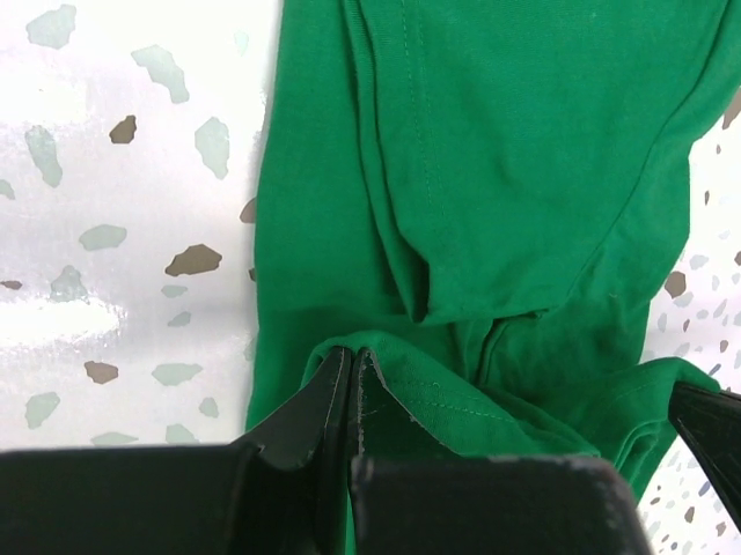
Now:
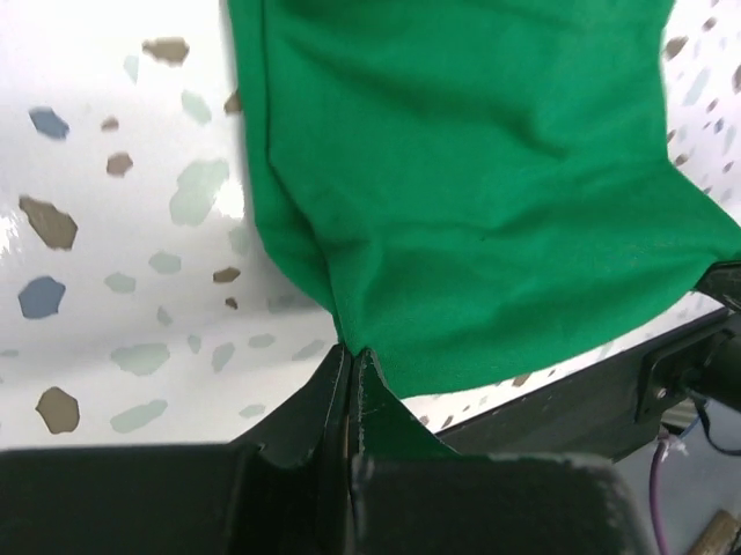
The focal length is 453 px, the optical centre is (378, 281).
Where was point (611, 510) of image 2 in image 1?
on the gripper
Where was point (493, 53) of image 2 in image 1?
out of view
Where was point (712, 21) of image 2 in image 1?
[657, 498]
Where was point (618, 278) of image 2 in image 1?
out of view
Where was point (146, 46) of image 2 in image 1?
out of view
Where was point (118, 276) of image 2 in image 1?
out of view
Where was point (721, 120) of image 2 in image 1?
[677, 543]
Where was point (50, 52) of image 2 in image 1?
out of view
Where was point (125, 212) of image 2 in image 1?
out of view
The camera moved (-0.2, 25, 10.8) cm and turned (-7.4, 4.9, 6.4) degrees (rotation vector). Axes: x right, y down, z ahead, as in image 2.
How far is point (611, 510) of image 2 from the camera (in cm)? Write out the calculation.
In image 1: it moves with the camera, so can't triangulate
Depth ≈ 3.1 cm
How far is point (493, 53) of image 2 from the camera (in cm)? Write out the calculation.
In image 1: out of view, so can't triangulate
Depth ≈ 19.2 cm
